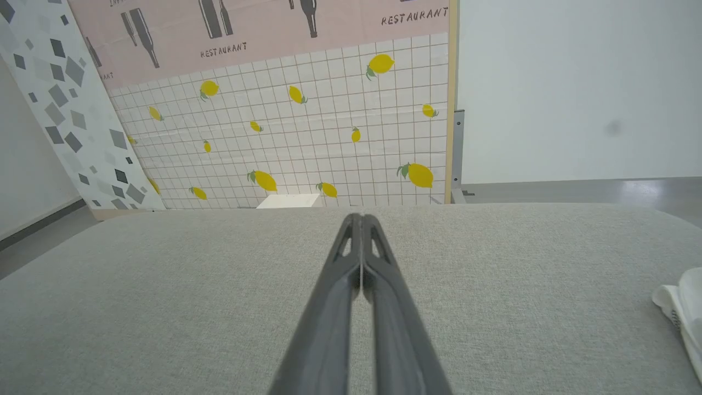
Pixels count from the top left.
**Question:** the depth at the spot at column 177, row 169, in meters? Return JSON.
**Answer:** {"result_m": 1.157}

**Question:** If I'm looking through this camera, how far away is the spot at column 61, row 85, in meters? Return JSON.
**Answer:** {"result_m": 1.074}

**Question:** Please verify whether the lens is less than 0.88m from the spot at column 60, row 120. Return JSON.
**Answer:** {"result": false}

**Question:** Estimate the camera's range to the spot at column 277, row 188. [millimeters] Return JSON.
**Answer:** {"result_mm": 1090}

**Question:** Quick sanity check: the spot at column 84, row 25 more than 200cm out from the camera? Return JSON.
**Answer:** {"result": false}

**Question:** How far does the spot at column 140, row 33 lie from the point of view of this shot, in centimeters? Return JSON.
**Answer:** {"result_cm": 89.8}

